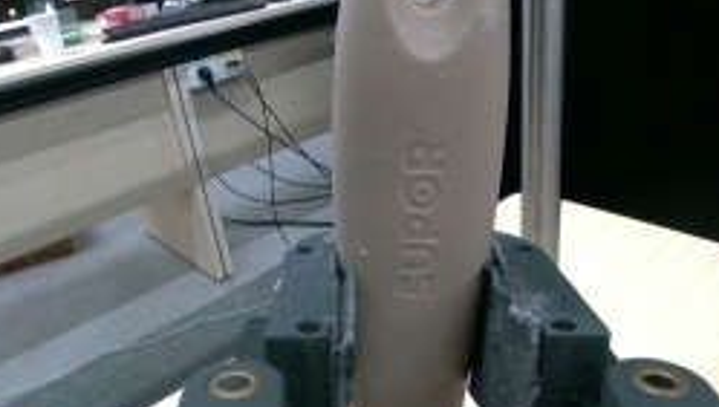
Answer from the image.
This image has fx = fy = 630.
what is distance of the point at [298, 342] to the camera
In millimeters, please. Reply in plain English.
Looking through the camera, the point at [298, 342] is about 76mm away.
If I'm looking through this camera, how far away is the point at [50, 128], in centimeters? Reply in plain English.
The point at [50, 128] is at a depth of 151.6cm.
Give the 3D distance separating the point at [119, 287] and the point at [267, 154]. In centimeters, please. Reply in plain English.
The estimated distance from the point at [267, 154] to the point at [119, 287] is 64.4cm.
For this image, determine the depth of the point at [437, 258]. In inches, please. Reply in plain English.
Seen from the camera, the point at [437, 258] lies at a depth of 3.6in.
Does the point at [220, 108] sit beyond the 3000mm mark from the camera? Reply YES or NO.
NO
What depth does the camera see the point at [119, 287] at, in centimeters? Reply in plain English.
Relative to the camera, the point at [119, 287] sits at a depth of 199.4cm.
